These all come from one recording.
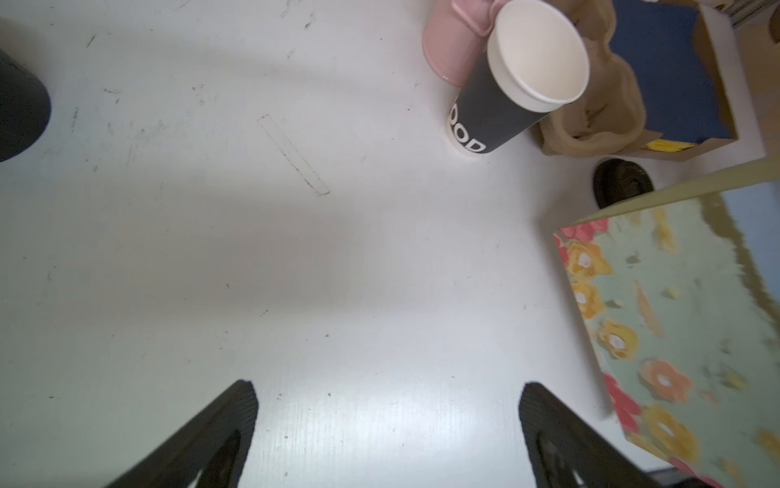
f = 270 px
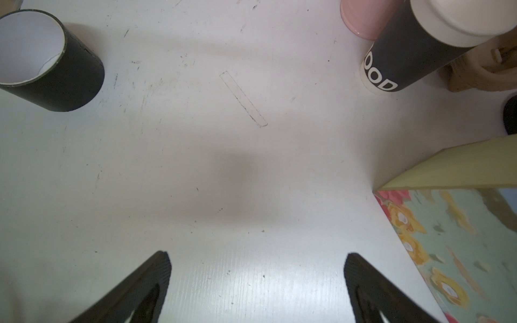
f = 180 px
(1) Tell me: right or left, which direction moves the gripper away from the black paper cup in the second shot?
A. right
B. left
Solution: A
